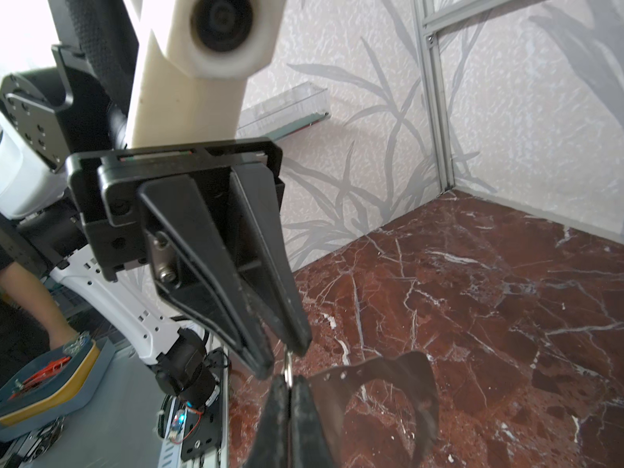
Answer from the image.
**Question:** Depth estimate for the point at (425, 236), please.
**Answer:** Roughly 66.4 cm.

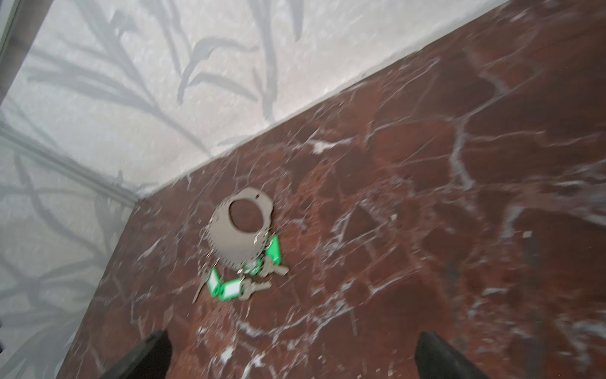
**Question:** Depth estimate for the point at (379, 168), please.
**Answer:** Roughly 30.9 cm.

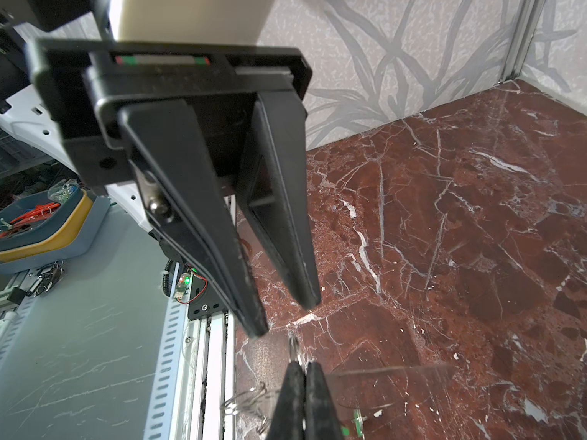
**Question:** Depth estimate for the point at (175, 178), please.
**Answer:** Roughly 8.3 cm.

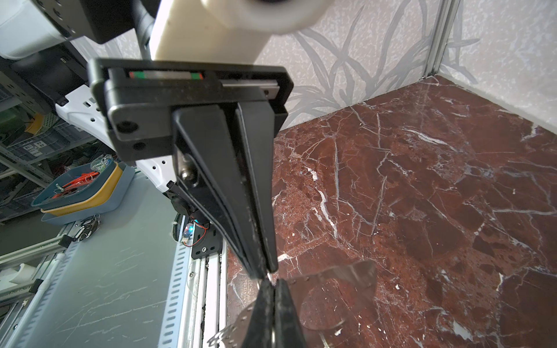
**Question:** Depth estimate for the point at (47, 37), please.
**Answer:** Roughly 16.1 cm.

